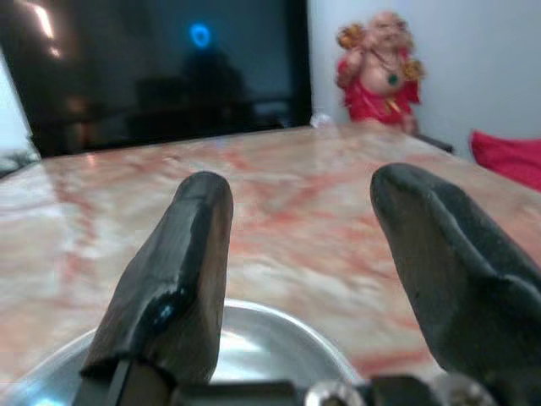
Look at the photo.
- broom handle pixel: not in view
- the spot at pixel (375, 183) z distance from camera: 0.100m
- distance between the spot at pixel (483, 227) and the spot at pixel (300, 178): 0.471m
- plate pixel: (245, 347)
